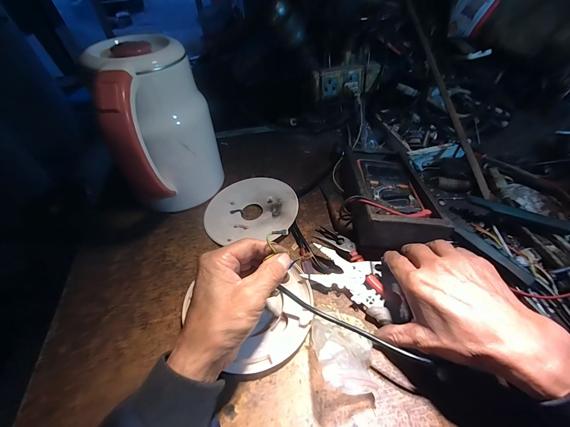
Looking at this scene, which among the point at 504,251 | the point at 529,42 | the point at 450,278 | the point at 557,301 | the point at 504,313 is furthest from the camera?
the point at 529,42

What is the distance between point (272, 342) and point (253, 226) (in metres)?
0.173

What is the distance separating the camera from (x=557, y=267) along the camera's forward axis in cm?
34.7

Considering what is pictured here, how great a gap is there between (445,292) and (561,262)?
234mm

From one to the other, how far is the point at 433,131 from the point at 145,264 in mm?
554

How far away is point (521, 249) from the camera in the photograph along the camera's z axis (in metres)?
0.390

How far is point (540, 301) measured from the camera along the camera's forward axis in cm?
33.9

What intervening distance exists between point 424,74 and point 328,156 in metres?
0.255

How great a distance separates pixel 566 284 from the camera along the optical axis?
1.098ft

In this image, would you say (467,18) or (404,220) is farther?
(467,18)

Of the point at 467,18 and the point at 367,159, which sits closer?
the point at 367,159

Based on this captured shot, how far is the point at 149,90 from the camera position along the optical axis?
33.8 cm

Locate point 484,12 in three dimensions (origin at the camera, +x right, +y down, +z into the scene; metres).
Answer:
(0.396, -0.400, 0.534)

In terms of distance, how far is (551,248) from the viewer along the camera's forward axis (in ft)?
1.179

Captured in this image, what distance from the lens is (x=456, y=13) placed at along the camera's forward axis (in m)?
0.568

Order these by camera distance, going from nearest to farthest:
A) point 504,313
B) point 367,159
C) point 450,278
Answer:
point 504,313 → point 450,278 → point 367,159

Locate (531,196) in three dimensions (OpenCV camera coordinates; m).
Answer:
(0.387, -0.027, 0.424)

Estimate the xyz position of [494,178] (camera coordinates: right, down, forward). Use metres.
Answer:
(0.332, -0.056, 0.428)

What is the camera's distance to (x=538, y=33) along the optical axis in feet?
1.682

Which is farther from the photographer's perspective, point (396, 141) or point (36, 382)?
point (396, 141)

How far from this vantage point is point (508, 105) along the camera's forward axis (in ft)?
1.810

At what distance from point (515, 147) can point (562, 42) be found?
201 mm

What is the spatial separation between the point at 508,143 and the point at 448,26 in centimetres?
29.3
